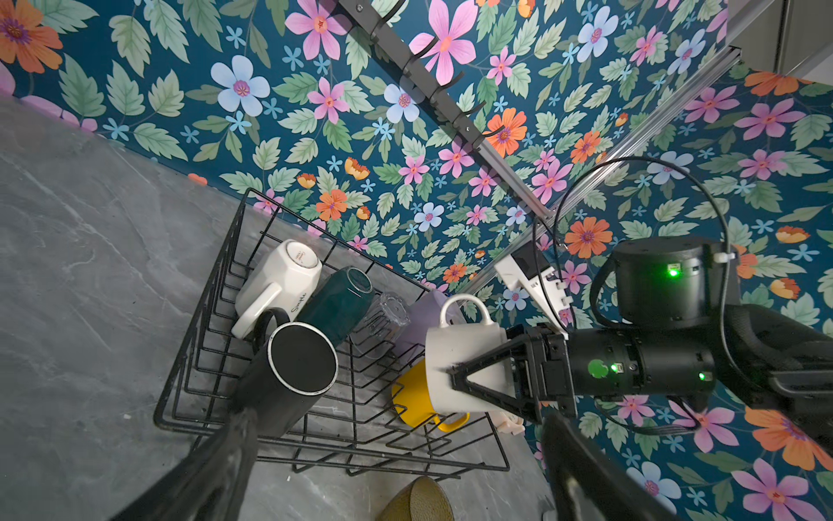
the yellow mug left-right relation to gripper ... Right
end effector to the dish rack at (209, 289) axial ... 18 cm
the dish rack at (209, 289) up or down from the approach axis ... Down
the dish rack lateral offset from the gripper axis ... 18 cm left
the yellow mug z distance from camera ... 46 cm
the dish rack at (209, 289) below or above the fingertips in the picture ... Above
